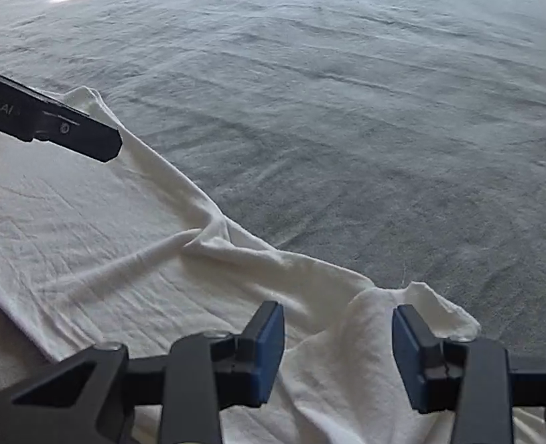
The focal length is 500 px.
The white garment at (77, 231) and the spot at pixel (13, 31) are 58.8 centimeters apart.
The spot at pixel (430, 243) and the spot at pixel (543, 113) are 20.7 centimeters apart.
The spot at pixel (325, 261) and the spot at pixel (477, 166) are 13.6 centimeters apart.
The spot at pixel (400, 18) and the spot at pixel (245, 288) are 46.3 centimeters apart.
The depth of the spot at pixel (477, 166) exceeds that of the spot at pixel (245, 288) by 6.5 centimeters.
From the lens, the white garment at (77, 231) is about 30.7 centimeters away.
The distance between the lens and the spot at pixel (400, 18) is 57.6 centimeters.
